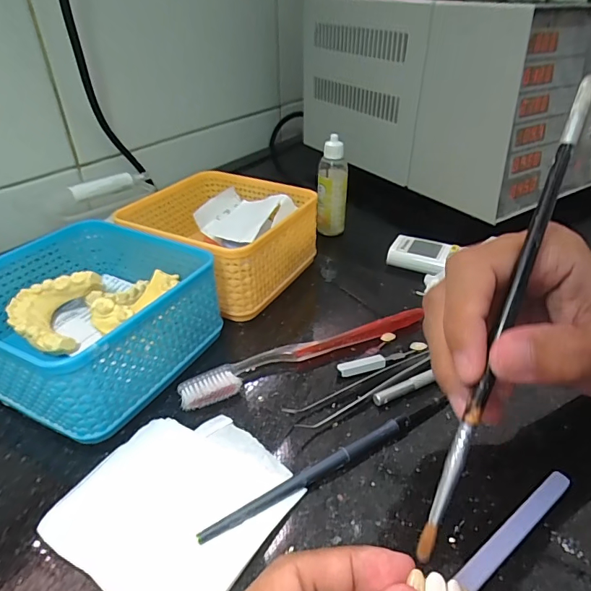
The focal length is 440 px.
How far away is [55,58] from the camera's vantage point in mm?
441

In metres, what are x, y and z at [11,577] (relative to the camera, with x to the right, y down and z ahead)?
(-0.124, 0.124, 0.193)

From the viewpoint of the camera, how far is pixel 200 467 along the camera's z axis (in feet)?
0.755

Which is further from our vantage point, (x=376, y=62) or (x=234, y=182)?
(x=376, y=62)

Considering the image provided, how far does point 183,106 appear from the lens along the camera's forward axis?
3.612 feet

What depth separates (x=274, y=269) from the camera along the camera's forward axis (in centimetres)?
35.1

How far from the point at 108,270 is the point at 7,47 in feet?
0.993

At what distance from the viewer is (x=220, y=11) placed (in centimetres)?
82.6

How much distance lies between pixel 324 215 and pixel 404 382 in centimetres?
26.2

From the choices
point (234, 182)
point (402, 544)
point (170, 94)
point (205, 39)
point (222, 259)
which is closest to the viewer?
point (402, 544)

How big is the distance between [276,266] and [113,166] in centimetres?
30.0

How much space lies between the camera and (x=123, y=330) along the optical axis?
239 mm

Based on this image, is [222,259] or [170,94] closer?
[222,259]

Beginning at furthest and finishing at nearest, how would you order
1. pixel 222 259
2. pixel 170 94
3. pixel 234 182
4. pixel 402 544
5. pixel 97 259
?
pixel 170 94 > pixel 234 182 > pixel 97 259 > pixel 222 259 > pixel 402 544

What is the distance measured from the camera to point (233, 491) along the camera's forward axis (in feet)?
0.720

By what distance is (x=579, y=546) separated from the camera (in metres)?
0.196

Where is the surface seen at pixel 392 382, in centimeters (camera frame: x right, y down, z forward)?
(6.3, 5.7, 27.9)

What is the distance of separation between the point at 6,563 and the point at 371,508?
0.168 m

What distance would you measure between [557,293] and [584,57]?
17.85 inches

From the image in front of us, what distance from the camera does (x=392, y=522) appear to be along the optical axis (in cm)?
20.8

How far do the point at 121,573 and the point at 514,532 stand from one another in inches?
7.13

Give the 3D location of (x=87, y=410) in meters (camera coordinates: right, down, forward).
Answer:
(-0.111, 0.062, 0.236)

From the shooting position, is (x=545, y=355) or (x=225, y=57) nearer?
(x=545, y=355)
